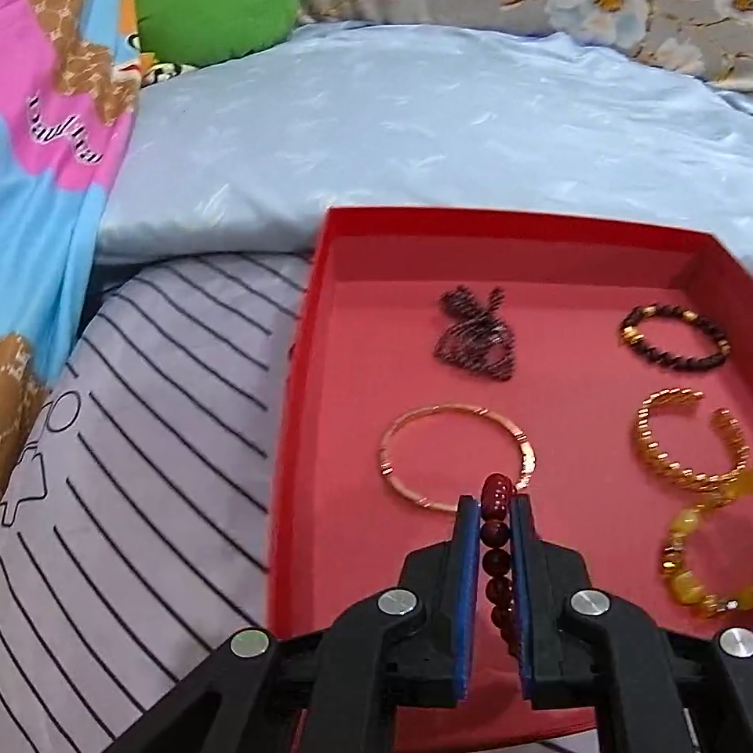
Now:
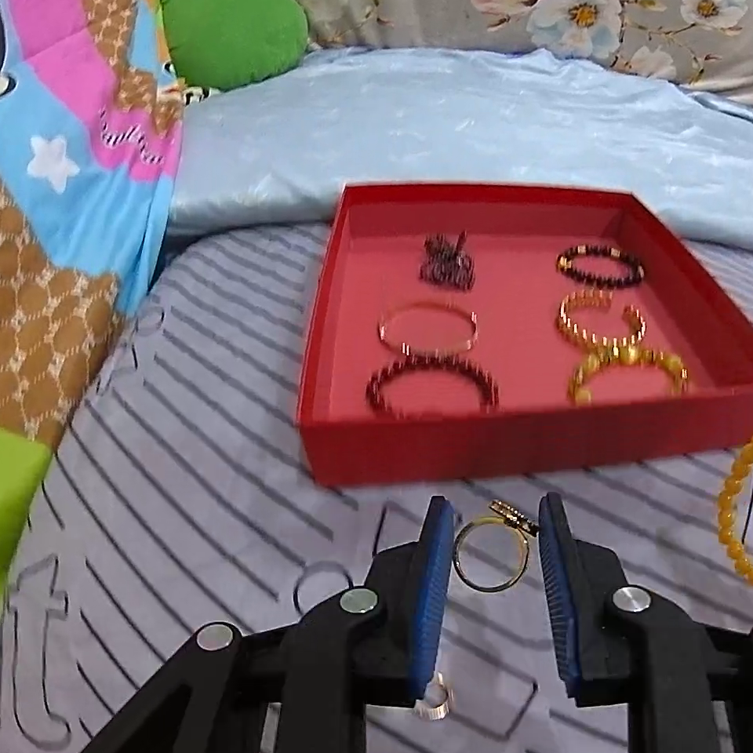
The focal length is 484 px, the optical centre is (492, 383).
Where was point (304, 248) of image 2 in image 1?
[271, 297]
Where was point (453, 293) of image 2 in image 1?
[484, 386]
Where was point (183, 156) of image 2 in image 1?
[129, 154]
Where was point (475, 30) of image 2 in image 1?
[488, 8]
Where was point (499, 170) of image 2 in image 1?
[536, 187]
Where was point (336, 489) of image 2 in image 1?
hidden
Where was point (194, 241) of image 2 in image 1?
[131, 276]
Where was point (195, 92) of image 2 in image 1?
[165, 68]
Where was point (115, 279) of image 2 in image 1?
[23, 344]
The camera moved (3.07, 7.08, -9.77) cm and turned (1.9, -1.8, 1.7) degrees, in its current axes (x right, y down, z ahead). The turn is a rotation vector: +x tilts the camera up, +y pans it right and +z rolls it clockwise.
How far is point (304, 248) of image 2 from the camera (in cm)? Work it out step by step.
Same point in image 1: (271, 297)
Lens distortion: too large to triangulate
Depth ≈ 35.4 cm
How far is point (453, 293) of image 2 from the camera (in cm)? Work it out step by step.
Same point in image 1: (484, 386)
Lens distortion: small
Without the rotation = (484, 386) rotated by (-1.9, 1.8, -1.7) degrees = (500, 402)
Shift in y = 402 − 293 = 109 px
Pixels from centre = 402 − 383 = 19 px
Depth = (focal length × move down − pixels from centre × move ahead) / shift = (484 × 7.08 − 19 × (-9.77)) / 109 = (3426.72 − (-185.63)) / 109 = 3612.35 / 109 = 33.1 cm
